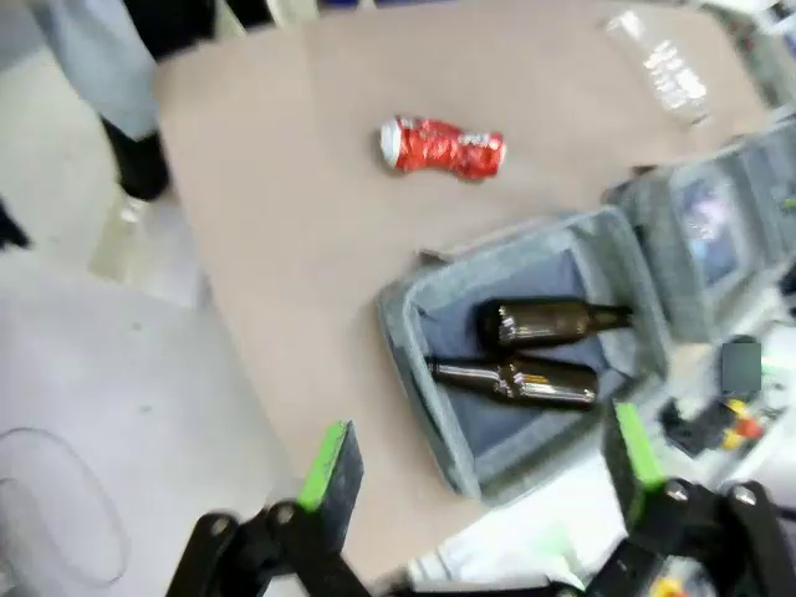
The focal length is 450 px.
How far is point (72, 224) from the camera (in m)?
1.10
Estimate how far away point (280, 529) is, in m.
0.09
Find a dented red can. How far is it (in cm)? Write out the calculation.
Position in the image: (443, 148)
Endpoints: (438, 170), (444, 121)
Size in pixels = √((444 - 438)² + (170 - 121)²) = 49 px
Actual size ≈ 5.1 cm
Distance from the camera = focal length × actual size / size in pixels = 450 × 5.1 / 49 = 46.8 cm
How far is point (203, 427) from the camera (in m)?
1.18
